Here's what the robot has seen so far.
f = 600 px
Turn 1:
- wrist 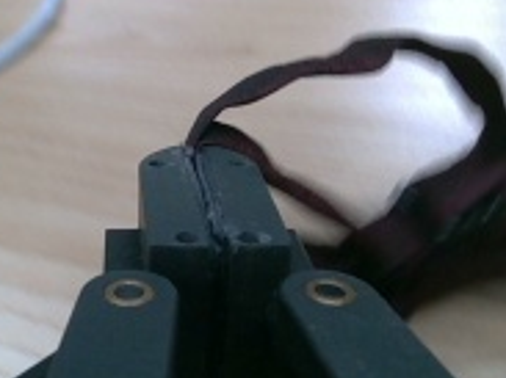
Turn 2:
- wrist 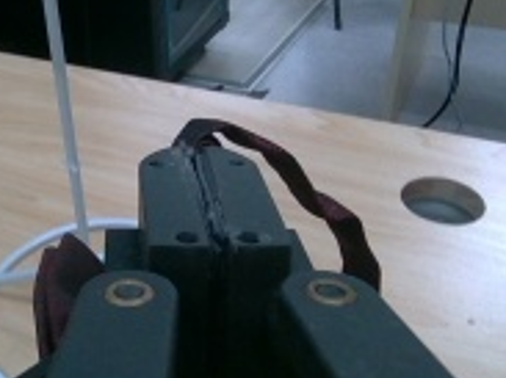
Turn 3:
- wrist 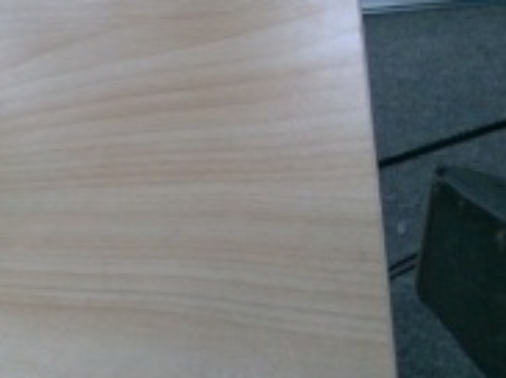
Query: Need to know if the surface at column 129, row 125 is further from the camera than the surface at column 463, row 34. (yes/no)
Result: no
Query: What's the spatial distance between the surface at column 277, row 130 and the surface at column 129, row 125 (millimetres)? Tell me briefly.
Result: approx 48 mm
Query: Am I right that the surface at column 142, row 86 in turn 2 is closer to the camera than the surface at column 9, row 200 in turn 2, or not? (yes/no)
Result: no
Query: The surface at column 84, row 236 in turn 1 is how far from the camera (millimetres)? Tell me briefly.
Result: About 179 mm.
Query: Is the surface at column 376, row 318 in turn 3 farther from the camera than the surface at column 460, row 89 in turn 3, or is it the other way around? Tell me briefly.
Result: The surface at column 460, row 89 in turn 3 is further.
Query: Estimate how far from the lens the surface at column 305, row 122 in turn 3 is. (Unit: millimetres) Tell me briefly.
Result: About 184 mm from the camera.
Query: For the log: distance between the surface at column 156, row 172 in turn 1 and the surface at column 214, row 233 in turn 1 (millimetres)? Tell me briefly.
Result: I get 24 mm.
